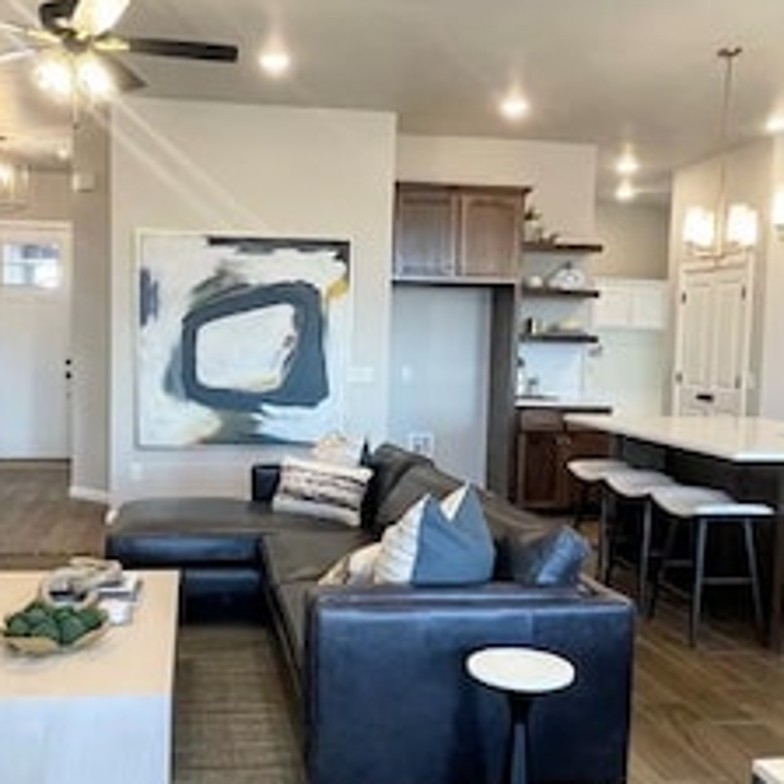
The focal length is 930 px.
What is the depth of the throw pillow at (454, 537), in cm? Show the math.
Edges: (454, 490), (454, 587)
Real size ≈ 27.9 cm
Apparent size = 587 − 490 = 97 px
Depth = focal length × real size ÷ apparent size = 930 × 27.9 ÷ 97 = 267.5 cm
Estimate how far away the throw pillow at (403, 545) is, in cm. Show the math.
Edges: (427, 494), (405, 585)
Real size ≈ 27.1 cm
Apparent size = √((427 − 405)² + (585 − 494)²) = 94 px
Depth = focal length × real size ÷ apparent size = 930 × 27.1 ÷ 94 = 268.1 cm
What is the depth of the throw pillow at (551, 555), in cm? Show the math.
Edges: (501, 555), (591, 555)
Real size ≈ 26.0 cm
Apparent size = 591 − 501 = 90 px
Depth = focal length × real size ÷ apparent size = 930 × 26.0 ÷ 90 = 268.7 cm
